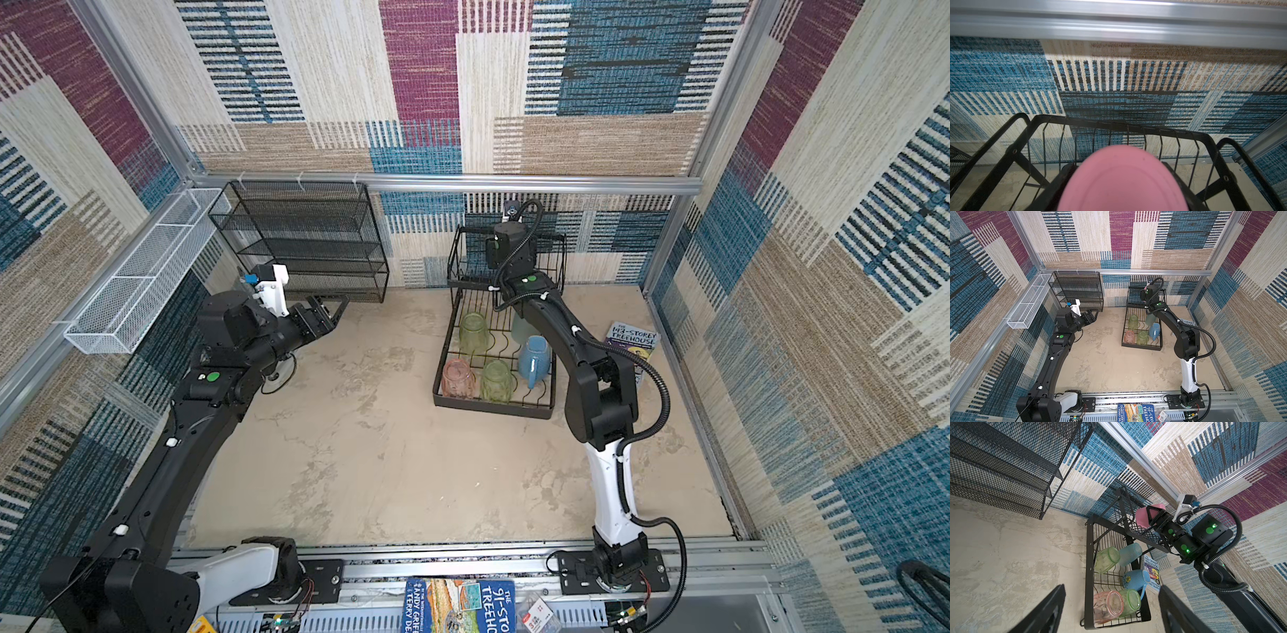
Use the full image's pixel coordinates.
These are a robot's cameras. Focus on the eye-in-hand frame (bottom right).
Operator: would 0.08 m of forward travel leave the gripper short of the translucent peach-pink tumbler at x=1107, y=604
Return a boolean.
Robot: true
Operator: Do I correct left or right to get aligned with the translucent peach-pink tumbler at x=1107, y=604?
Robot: left
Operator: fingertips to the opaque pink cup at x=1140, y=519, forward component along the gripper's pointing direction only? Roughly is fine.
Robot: 35 cm
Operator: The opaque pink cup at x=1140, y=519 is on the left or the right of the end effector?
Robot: right
